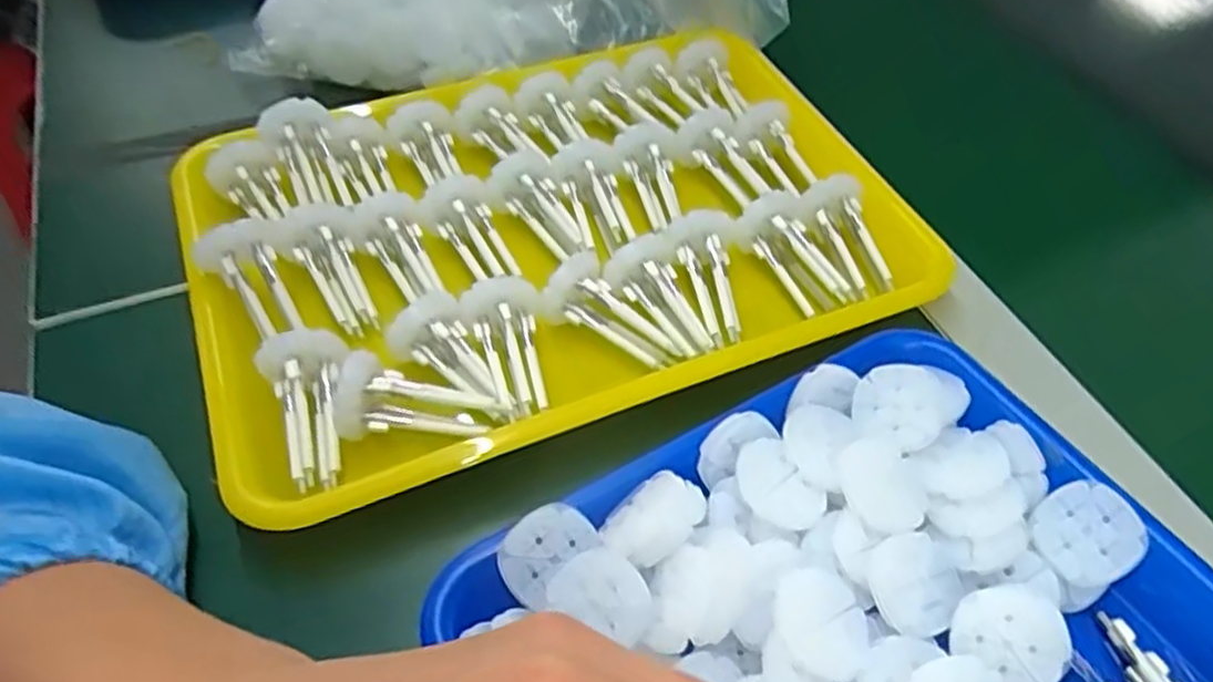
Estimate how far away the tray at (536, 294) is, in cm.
42.1
